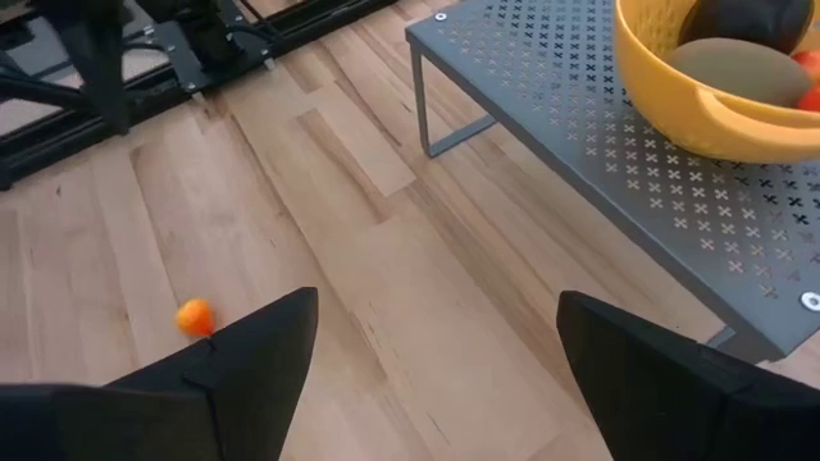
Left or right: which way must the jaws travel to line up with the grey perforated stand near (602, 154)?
Right.

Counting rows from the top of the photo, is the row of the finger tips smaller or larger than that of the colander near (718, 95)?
Larger.

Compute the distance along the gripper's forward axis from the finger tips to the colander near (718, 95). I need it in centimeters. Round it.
Roughly 8 centimeters.

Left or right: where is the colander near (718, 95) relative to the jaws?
Right.

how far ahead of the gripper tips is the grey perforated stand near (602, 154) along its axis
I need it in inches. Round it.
Roughly 6 inches.

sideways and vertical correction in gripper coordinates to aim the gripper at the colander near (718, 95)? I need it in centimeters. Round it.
Right 11 centimeters, up 5 centimeters.

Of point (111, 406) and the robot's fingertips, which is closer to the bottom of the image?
Point (111, 406).

